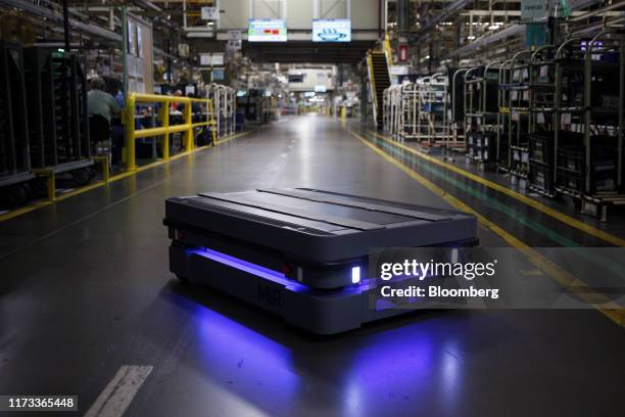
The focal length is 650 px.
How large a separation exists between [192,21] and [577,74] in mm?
29392

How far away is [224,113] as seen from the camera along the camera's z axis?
25.7m

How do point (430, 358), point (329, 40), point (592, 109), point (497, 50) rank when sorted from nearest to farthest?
point (430, 358) → point (592, 109) → point (497, 50) → point (329, 40)

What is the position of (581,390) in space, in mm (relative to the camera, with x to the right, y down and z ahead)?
(1171, 794, 2846)

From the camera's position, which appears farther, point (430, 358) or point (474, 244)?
point (474, 244)

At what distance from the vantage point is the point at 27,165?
812cm

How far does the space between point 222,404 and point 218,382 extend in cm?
22

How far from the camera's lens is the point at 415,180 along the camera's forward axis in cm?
1108

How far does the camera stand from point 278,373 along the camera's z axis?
3025 millimetres

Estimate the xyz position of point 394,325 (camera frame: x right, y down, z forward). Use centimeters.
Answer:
(47, 67, 374)

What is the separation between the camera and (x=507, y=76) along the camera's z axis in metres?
13.0

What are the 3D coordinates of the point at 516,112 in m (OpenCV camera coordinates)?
(3.18, -1.49, 10.22)

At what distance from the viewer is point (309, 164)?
46.4ft

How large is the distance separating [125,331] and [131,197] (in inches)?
218

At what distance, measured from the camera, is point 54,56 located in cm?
927

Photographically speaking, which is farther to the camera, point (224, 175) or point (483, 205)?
point (224, 175)

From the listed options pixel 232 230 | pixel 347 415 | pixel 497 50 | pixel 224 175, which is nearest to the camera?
pixel 347 415

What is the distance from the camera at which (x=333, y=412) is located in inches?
104

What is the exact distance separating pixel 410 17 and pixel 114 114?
23753 mm

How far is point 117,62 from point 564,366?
2123cm

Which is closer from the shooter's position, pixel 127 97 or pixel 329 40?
pixel 127 97

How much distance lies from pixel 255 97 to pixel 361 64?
24.9ft

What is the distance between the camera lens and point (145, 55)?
1500 cm
